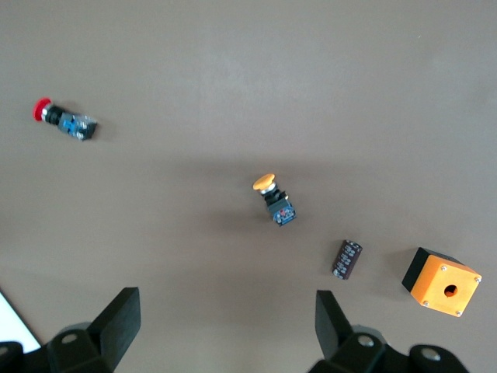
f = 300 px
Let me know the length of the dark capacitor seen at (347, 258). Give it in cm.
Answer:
approximately 6.4 cm
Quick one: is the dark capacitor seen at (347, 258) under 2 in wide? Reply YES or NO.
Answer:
YES
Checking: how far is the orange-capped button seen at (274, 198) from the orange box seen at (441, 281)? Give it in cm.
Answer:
approximately 29.4 cm
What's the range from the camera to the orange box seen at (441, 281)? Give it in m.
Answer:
approximately 0.469 m
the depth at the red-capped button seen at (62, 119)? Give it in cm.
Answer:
approximately 43.8 cm
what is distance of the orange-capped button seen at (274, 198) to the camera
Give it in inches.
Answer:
approximately 18.7 in
